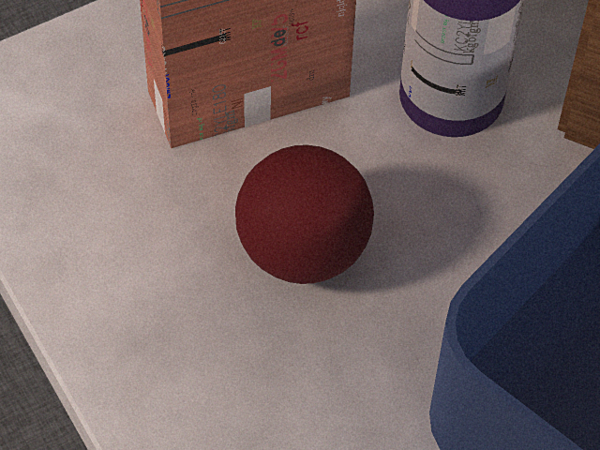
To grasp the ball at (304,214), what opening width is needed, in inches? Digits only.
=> 2.6
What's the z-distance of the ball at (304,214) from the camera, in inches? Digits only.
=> 32.5
